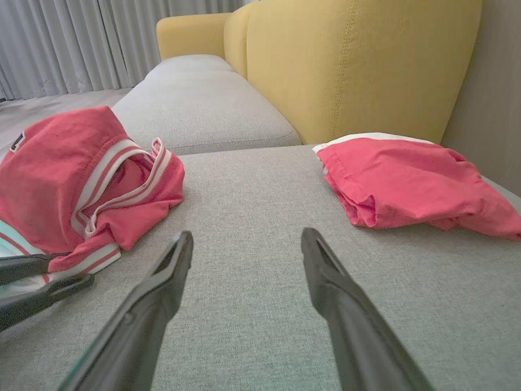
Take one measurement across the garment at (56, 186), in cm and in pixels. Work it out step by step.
Real size ≈ 12.6 cm
Opposite edges: (14, 143), (120, 253)
Size in the image = √((120 - 14)² + (253 - 143)²) = 153 px
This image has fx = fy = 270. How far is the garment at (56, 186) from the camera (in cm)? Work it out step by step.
Distance = focal length × real size / size in the image = 270 × 12.6 / 153 = 22.2 cm
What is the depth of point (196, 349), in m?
0.17
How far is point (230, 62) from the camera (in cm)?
194.9
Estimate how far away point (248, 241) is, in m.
0.24
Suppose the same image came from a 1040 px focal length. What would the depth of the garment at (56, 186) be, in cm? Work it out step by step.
Distance = focal length × real size / size in the image = 1040 × 12.6 / 153 = 85.6 cm
